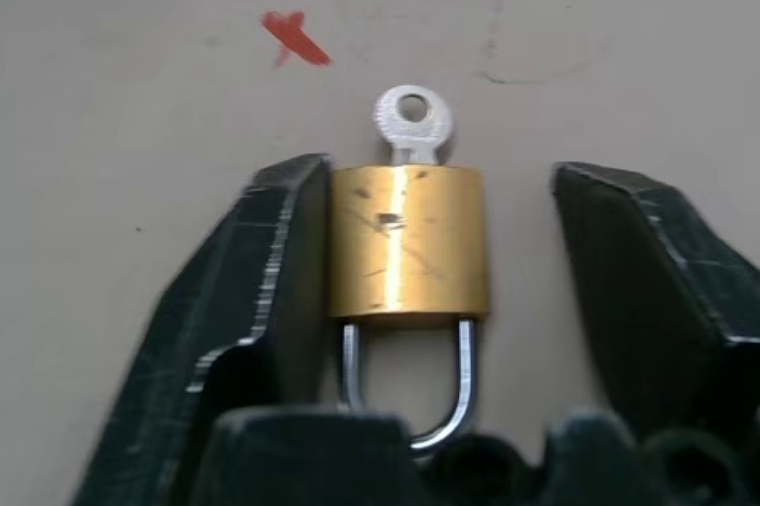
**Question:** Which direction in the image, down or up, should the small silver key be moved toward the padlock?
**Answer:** Down

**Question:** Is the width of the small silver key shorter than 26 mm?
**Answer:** Yes

